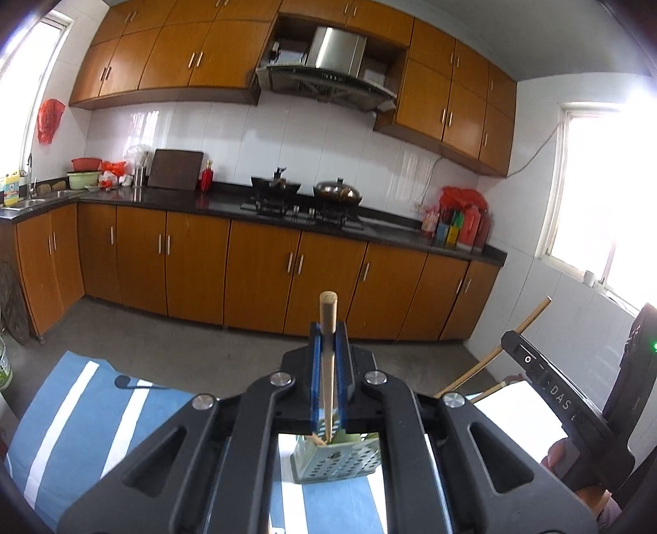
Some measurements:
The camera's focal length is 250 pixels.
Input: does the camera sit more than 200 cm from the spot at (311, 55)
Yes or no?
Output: No.
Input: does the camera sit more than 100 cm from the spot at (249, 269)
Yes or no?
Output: Yes.
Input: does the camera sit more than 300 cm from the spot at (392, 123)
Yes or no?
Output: No.
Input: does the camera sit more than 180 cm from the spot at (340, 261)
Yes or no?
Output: No.
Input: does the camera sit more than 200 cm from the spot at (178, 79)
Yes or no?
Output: No.
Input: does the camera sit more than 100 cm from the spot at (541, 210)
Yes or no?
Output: Yes.
